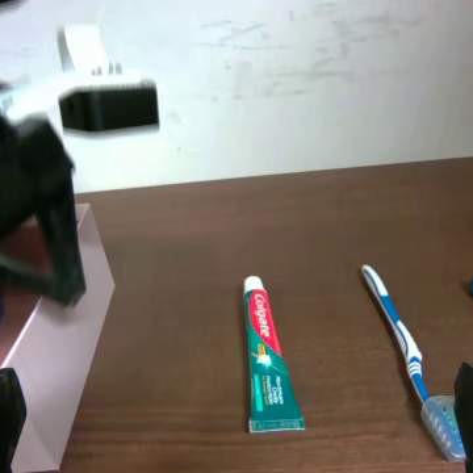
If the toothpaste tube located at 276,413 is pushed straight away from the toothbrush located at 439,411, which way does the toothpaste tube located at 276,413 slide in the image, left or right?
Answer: Left.
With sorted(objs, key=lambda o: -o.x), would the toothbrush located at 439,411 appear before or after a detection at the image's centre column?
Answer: Before.
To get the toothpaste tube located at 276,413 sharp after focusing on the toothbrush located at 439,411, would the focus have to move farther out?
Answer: Yes.
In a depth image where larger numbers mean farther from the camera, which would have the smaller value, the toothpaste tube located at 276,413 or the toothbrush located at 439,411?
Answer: The toothbrush.
